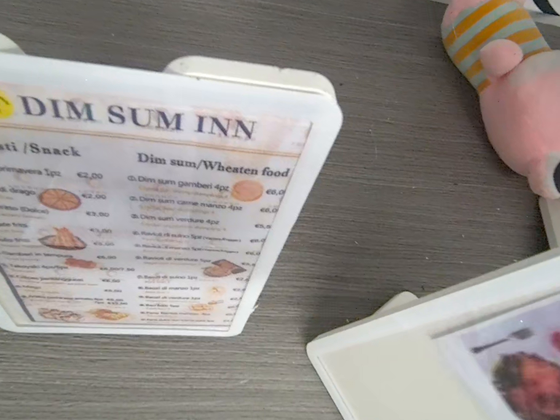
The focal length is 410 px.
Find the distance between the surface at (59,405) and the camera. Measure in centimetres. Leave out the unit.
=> 26.1
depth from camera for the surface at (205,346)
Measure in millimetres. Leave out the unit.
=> 301
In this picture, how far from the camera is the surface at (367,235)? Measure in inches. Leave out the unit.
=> 14.5
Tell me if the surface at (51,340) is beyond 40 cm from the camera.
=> no
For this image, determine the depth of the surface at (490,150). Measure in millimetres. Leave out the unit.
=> 440
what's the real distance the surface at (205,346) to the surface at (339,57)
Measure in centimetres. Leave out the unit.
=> 29.2
